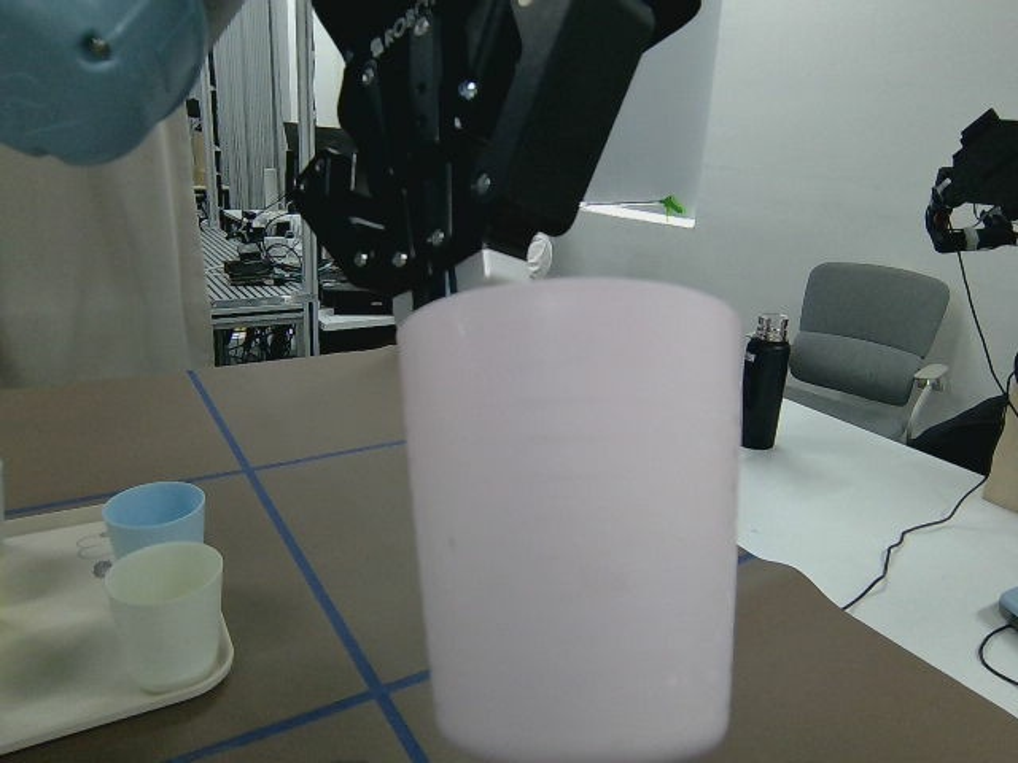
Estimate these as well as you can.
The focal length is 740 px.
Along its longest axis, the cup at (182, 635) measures 10.1 cm.
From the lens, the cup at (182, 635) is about 50.1 cm away.
